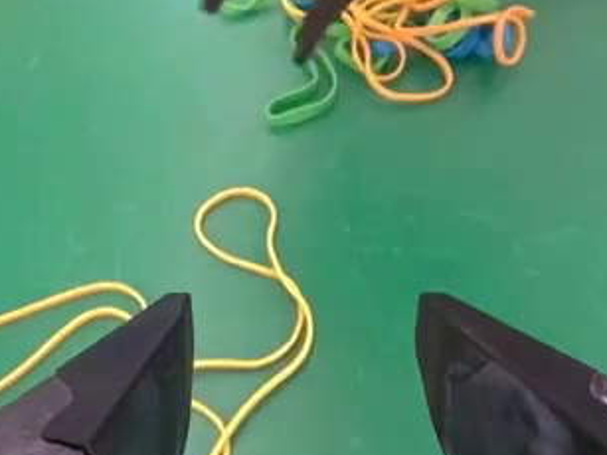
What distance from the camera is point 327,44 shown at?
32.7 centimetres

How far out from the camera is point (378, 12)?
0.321 meters

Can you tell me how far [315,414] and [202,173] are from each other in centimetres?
11.7

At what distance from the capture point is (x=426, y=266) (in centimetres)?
24.9

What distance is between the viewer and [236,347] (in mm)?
229

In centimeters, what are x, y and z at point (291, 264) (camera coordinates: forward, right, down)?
(25.0, -0.5, 1.4)

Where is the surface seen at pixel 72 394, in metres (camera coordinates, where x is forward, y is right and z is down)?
(0.068, -0.025, 0.018)

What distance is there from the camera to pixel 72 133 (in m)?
0.295

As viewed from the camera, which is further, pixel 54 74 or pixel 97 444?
pixel 54 74

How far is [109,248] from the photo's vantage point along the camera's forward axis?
255 millimetres

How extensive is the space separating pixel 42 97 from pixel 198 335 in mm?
161

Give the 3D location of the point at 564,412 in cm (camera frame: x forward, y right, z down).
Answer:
(6.8, 2.6, 1.9)

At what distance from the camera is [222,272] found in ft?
0.812

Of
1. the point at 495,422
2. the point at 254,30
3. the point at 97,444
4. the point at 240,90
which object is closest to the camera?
the point at 97,444

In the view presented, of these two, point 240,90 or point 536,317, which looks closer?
point 536,317

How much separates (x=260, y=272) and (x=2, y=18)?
0.768 feet

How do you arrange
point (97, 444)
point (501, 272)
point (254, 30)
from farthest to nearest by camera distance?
1. point (254, 30)
2. point (501, 272)
3. point (97, 444)

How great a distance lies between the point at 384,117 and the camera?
29.7 centimetres

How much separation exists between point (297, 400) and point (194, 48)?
197mm

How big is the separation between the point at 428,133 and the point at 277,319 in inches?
4.46

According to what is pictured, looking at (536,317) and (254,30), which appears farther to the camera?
(254,30)

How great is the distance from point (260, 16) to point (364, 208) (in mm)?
142

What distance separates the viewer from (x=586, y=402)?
7.0cm
